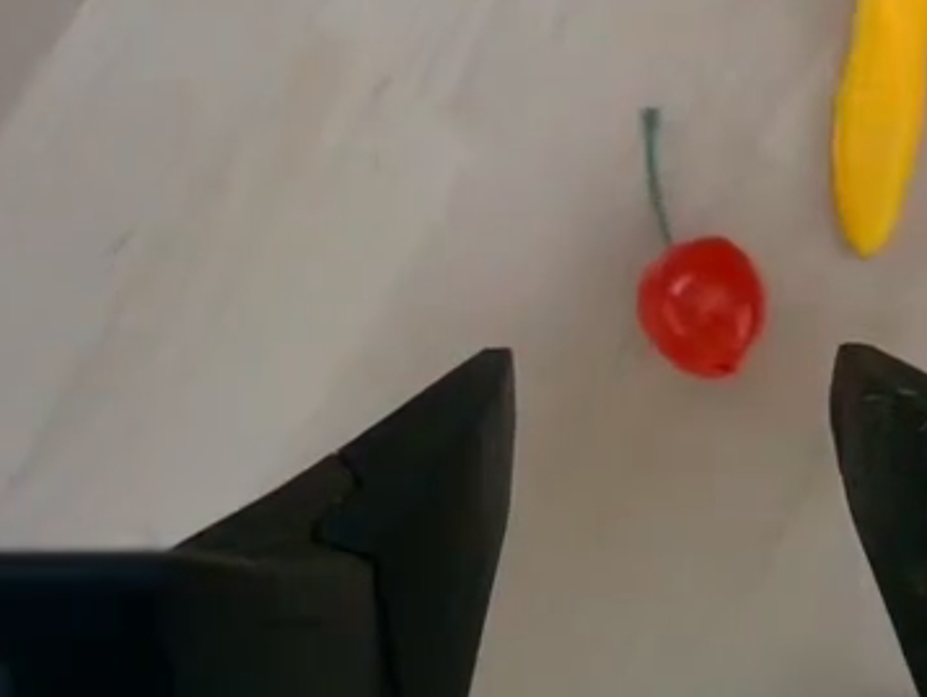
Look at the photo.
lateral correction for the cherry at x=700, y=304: Right.
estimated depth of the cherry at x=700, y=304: 14.6 cm.
